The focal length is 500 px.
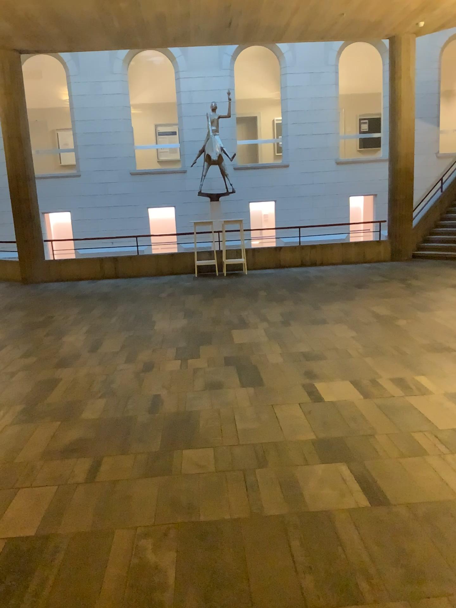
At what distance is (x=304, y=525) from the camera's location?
7.90 feet

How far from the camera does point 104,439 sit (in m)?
3.39

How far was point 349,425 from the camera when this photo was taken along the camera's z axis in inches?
135

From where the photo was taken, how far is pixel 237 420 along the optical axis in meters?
3.62

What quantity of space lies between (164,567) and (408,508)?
1.22 m

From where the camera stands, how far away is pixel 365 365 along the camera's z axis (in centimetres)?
459

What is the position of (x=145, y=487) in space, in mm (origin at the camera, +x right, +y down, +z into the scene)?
(-456, 1052, 2799)

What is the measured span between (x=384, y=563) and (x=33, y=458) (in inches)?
85.2

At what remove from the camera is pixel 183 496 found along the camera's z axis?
2697mm

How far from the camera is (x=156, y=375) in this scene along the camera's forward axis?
4633 mm

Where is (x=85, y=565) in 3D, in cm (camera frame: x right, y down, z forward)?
(-62, 118, 221)

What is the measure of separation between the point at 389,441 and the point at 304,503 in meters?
0.87

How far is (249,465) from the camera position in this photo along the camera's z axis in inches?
117

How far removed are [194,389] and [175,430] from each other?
77 cm

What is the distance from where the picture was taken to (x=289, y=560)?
2.18 metres

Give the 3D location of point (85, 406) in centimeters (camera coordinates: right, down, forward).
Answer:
(-112, 86, 397)
